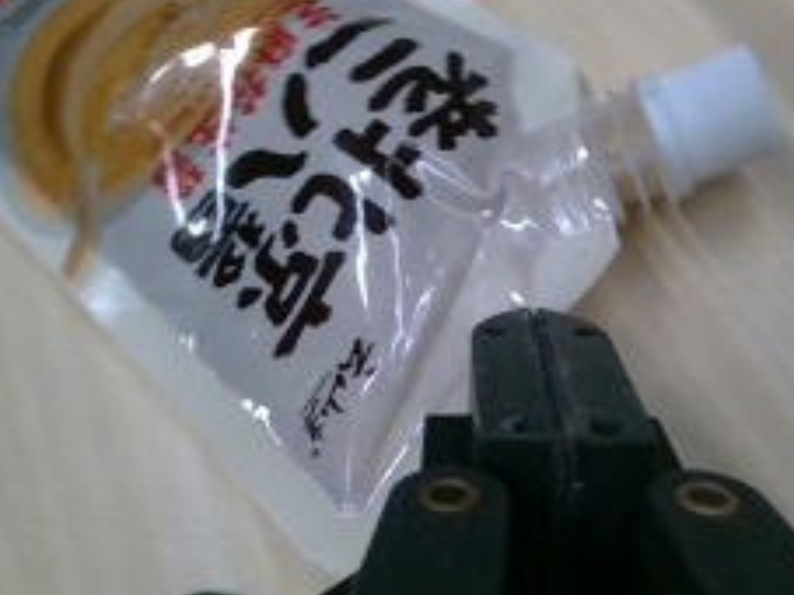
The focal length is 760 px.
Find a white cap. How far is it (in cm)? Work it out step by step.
Location: (708, 103)
Opposite edges: (660, 139), (769, 103)
Span in pixels = √((769 - 660)² + (139 - 103)²) = 115 px
True span ≈ 1.8 cm
Depth = focal length × true span / span in pixels = 760 × 1.8 / 115 = 11.9 cm
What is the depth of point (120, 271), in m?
0.14
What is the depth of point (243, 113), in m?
0.14
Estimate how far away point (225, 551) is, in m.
0.12
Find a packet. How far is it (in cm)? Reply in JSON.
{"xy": [232, 113], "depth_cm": 13.6}
